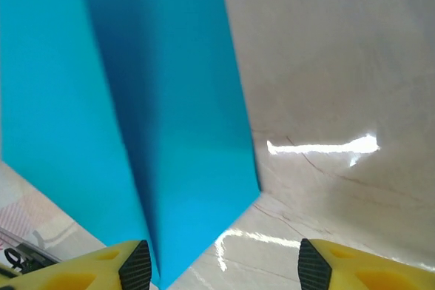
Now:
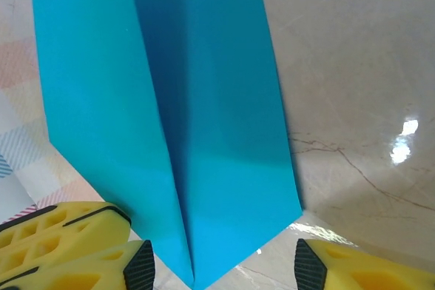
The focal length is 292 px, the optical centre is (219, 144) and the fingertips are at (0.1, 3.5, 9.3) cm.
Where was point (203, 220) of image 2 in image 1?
[168, 210]
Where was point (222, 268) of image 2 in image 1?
[188, 259]
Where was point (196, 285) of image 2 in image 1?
[162, 282]
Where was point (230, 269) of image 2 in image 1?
[196, 258]
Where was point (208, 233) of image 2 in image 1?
[173, 224]
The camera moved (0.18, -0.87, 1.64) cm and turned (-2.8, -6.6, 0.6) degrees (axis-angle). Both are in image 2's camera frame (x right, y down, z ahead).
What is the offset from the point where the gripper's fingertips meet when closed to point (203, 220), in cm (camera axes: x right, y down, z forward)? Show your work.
Same point in image 1: (168, 210)
Lens distortion: small
Corrected for the turn = (168, 210) rotated by (2.8, 6.6, -0.6) degrees = (203, 195)
Disparity in y = 195 - 220 = -25 px
Pixels from centre = 195 - 144 = 51 px
Depth = (focal length * move down - pixels from centre * move ahead) / disparity = (292 * (-0.87) - 51 * 1.64) / (-25) = (-254.04 - 83.64) / (-25) = -337.68 / (-25) = 13.5 cm
Right of the camera = (x - centre x) * depth / focal length = (203 - 219) * 13.5 / 292 = -0.7 cm
Down from the camera = (y - centre y) * depth / focal length = (220 - 144) * 13.5 / 292 = 3.5 cm
From the fingertips = (right, down, depth) - fingertips = (-0.7, 3.5, 13.5) - (0.1, 3.5, 9.3) = (-0.8, 0.0, 4.2) cm
Is that point where the fingertips would close? no
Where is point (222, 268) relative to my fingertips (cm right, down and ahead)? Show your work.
Same point in image 1: (188, 259)
Lens distortion: small
Corrected for the turn = (188, 259) rotated by (2.8, 6.6, -0.6) degrees = (223, 242)
Disparity in y = 242 - 268 = -26 px
Pixels from centre = 242 - 144 = 98 px
Depth = (focal length * move down - pixels from centre * move ahead) / disparity = (292 * (-0.87) - 98 * 1.64) / (-26) = (-254.04 - 160.72) / (-26) = -414.76 / (-26) = 16.0 cm
Right of the camera = (x - centre x) * depth / focal length = (222 - 219) * 16.0 / 292 = 0.2 cm
Down from the camera = (y - centre y) * depth / focal length = (268 - 144) * 16.0 / 292 = 6.8 cm
From the fingertips = (right, down, depth) - fingertips = (0.2, 6.8, 16.0) - (0.1, 3.5, 9.3) = (0.1, 3.3, 6.7) cm
Is that point where the fingertips would close? no
